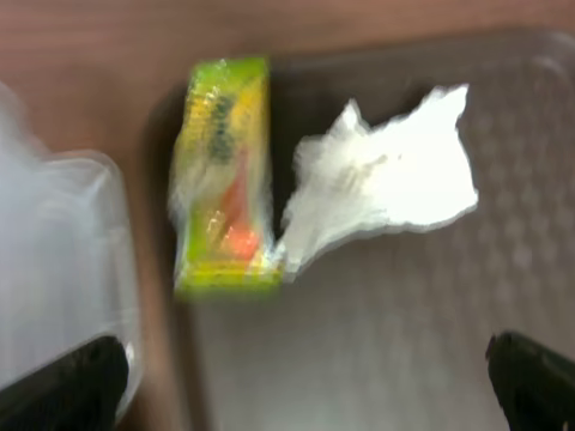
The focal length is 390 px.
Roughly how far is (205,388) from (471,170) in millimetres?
195

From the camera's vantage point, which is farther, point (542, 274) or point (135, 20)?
point (135, 20)

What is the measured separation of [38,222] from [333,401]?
184mm

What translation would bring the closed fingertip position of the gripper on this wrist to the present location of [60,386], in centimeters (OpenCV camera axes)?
(-4.5, -0.3, -2.3)

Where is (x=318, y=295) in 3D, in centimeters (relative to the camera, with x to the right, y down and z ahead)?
(1.7, 4.4, 21.4)

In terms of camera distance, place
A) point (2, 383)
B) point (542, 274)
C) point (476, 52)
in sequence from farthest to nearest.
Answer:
point (476, 52) > point (542, 274) > point (2, 383)

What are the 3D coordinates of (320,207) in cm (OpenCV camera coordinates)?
(1.7, -0.4, 20.0)

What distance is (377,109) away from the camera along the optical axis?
237mm

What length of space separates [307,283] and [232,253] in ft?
0.146

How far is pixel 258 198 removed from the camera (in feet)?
0.679

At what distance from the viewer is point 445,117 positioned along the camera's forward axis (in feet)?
0.661

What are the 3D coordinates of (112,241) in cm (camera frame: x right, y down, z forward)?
(-9.2, 1.4, 20.9)

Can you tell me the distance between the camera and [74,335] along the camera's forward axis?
20.1cm

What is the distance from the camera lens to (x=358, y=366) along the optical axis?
207 mm

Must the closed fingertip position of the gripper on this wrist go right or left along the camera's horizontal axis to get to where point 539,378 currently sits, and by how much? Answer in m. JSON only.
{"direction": "right", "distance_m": 0.047}

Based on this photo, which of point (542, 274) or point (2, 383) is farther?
point (542, 274)

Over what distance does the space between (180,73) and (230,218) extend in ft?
0.322

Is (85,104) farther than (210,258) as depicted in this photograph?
Yes

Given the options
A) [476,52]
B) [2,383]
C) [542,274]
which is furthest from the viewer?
[476,52]

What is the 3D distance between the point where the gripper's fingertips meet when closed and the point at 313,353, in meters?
0.120

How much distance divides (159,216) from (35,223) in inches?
2.55

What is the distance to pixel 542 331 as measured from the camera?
215mm

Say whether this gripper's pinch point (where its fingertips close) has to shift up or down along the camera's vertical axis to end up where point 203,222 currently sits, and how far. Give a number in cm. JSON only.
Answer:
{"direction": "up", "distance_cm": 3.0}

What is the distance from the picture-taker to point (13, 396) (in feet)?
0.212

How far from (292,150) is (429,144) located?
0.077 meters

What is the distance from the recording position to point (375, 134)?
207 millimetres

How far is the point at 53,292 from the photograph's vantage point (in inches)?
8.12
